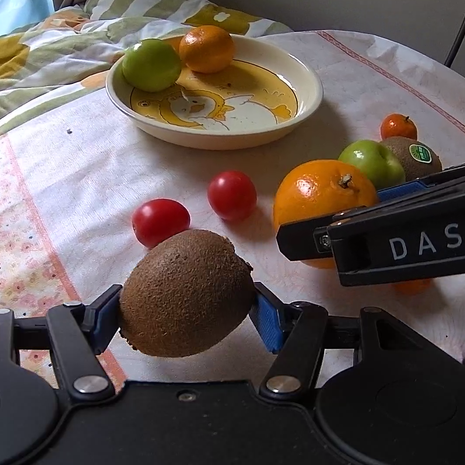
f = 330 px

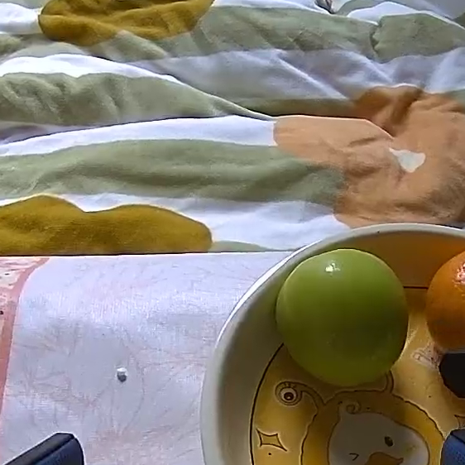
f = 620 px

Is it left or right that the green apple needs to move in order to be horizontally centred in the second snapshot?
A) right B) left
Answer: B
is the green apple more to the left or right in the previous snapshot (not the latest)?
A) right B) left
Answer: B
